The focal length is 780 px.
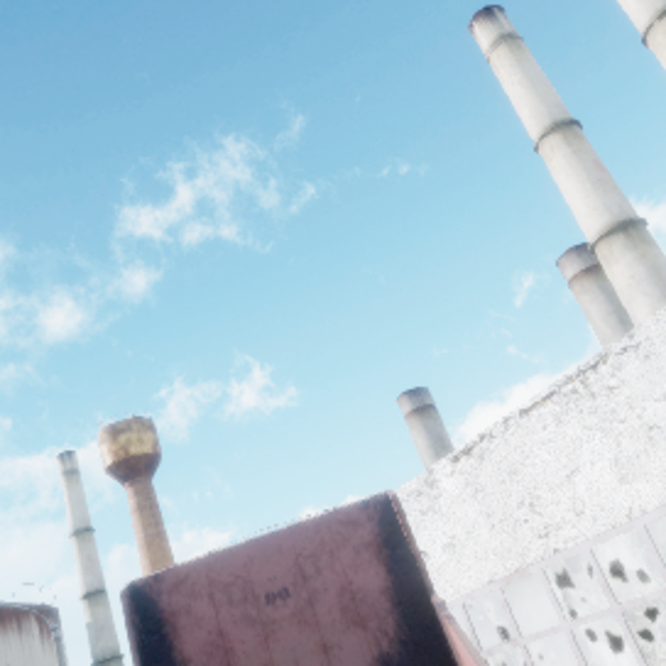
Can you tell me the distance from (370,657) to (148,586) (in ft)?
8.16

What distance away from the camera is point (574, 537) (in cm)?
1519

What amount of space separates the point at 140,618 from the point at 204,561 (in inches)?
34.4

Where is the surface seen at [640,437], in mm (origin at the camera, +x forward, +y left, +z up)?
(13982, -5256, -1804)

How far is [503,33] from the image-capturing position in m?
41.4

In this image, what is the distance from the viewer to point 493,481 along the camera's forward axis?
16.8m

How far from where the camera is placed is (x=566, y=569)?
3439 centimetres

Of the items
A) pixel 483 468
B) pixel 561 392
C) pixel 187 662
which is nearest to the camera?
pixel 187 662

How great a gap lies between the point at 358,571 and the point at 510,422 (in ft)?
28.6

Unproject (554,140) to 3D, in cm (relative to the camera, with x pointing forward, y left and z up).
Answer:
(3861, -1055, 930)

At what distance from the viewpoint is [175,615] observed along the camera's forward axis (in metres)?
8.25

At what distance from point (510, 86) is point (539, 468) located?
2967 centimetres

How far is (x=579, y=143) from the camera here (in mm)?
38216

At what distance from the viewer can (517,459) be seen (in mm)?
16219

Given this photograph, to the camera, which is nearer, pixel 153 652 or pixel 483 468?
pixel 153 652

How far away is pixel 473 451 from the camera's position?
17.2 m

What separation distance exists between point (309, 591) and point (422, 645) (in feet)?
4.09

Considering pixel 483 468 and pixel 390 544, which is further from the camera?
pixel 483 468

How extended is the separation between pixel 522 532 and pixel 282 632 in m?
9.25

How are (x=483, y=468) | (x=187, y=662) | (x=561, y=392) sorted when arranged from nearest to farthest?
(x=187, y=662) → (x=561, y=392) → (x=483, y=468)

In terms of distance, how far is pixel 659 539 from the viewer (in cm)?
3406

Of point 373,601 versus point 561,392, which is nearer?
point 373,601

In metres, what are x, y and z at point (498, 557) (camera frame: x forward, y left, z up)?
(16.76, -3.39, -4.70)
